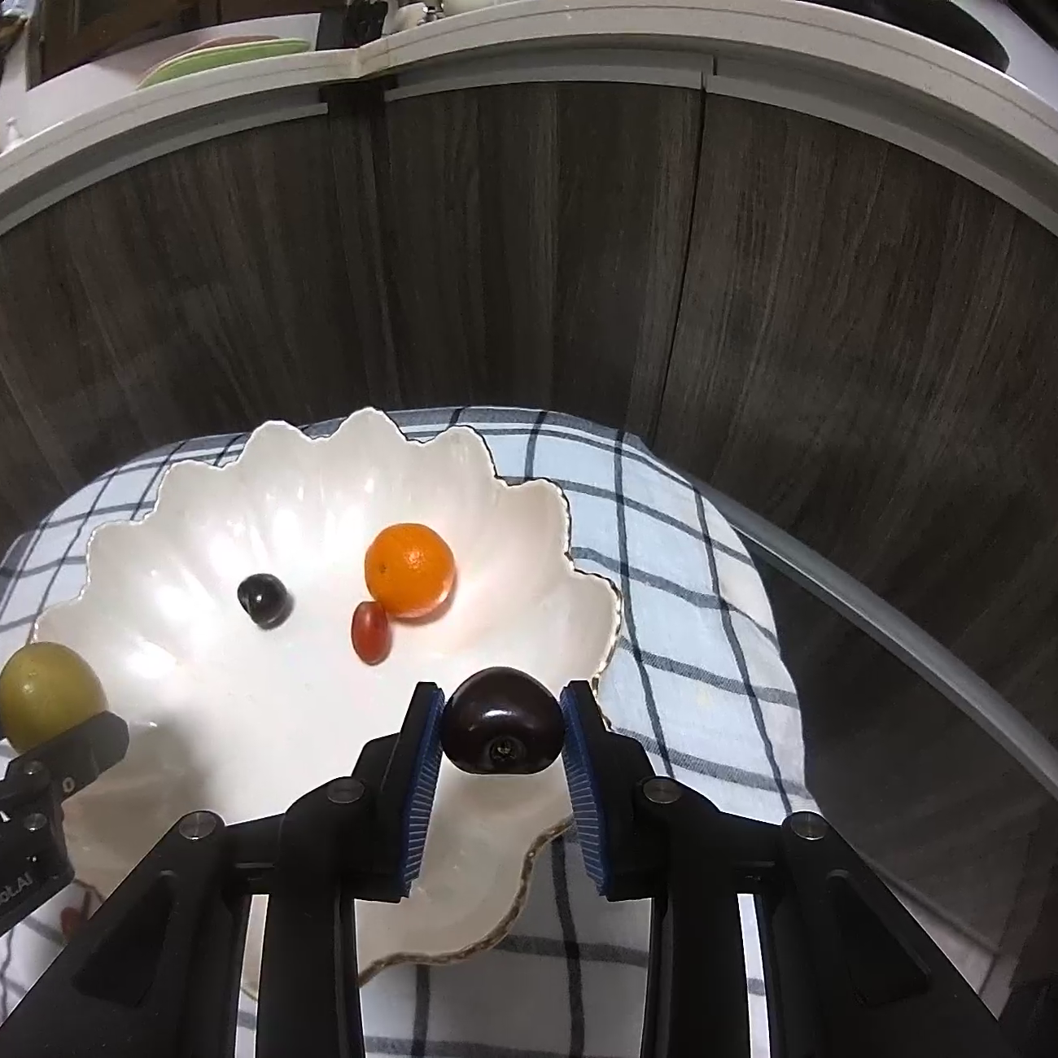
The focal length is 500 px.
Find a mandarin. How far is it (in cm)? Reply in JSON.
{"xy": [411, 568], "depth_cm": 22.9}
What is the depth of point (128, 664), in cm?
21.7
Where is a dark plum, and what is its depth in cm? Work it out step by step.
Location: (504, 723)
Edge pixels: (502, 666), (502, 774)
Span in pixels = 774 − 666 = 108 px
Physical span ≈ 2.4 cm
Depth = focal length × physical span ÷ span in pixels = 500 × 2.4 ÷ 108 = 11.1 cm
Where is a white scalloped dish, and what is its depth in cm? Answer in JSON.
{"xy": [210, 733], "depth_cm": 21.1}
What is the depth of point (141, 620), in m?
0.23
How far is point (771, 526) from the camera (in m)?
0.37
